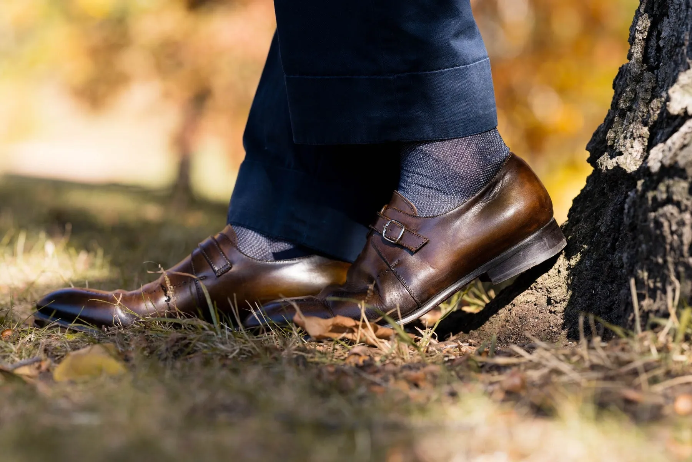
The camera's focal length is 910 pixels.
depth of the spot at pixel (315, 177)
Answer: That's 91.1 cm.
Between the navy and white sock @ (449, 170) and the spot at pixel (372, 262), what's the distance?
Answer: Looks like 10.8 cm.
Please give distance of the spot at pixel (315, 177) from the spot at pixel (59, 313).
Answer: Somewhere around 27.8 cm.
Is the gap between the camera and the navy and white sock @ (449, 170) smaller than 38 cm? Return a boolean.
Answer: False
